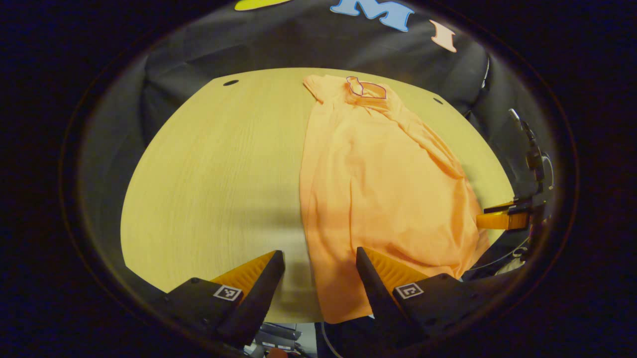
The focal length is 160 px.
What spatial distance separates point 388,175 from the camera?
0.214m

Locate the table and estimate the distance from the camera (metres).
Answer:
[209,169], 0.205 metres

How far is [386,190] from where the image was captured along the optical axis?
199 millimetres

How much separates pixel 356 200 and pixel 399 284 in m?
0.127

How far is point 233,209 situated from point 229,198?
1.8cm

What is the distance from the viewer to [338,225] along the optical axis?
172 mm

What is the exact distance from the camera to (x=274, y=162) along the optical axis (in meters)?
0.222

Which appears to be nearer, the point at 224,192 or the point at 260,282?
the point at 260,282

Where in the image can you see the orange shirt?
(383,179)

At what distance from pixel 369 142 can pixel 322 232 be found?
0.587ft

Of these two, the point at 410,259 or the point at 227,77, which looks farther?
the point at 227,77

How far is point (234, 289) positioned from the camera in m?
0.063

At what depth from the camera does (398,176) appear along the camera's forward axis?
21.5cm

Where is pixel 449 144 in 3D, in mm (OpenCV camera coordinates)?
(354, -116, 312)

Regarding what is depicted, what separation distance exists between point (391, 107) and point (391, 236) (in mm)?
343

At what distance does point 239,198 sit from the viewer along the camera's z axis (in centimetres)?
18.6

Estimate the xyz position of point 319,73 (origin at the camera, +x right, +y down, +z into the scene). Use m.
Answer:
(0.004, -0.484, 0.484)

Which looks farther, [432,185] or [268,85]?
[268,85]

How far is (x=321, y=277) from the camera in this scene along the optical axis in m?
0.140
